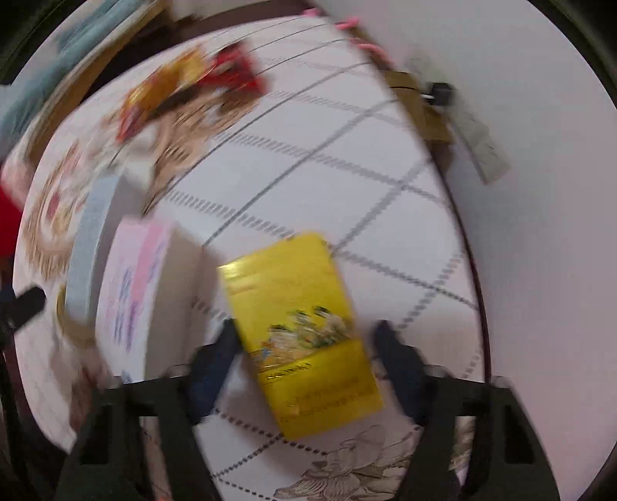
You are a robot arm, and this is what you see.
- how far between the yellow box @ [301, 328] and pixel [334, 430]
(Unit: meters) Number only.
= 0.066
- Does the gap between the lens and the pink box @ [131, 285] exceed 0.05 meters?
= yes
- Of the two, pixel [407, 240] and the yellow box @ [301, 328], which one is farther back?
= pixel [407, 240]
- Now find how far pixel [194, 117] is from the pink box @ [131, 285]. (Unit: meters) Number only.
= 0.151
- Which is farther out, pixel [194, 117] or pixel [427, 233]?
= pixel [194, 117]
